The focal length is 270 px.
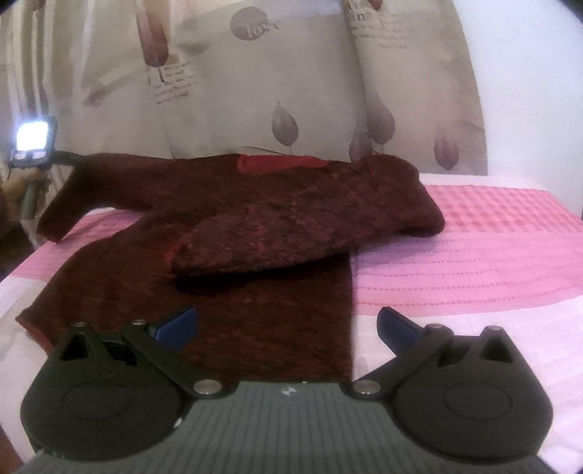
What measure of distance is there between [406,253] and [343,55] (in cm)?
37.2

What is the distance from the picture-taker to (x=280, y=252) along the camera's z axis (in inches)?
9.75

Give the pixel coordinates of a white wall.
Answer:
(528, 91)

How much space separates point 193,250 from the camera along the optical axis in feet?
0.811

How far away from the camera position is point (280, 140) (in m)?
0.521

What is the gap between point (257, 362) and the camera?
0.178m

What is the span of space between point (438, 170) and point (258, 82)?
0.396 m

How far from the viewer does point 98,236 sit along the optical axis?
0.462m

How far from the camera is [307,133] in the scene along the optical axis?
1.648 feet

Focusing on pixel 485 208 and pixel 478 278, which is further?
pixel 485 208

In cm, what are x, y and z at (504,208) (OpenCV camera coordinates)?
(32.7, -5.7, 31.7)

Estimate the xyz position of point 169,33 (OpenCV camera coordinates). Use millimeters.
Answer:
(-247, -434, 386)

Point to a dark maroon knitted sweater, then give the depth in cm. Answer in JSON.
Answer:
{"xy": [255, 219], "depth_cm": 28.7}

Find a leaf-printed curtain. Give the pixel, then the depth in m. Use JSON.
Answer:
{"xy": [255, 73], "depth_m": 0.447}

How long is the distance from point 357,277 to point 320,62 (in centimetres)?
39.8

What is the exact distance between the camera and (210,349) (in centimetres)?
19.2

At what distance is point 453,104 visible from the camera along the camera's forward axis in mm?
386

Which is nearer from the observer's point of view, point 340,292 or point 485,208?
point 340,292

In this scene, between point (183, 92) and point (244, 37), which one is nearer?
point (244, 37)

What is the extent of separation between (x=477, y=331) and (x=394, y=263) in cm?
11.4
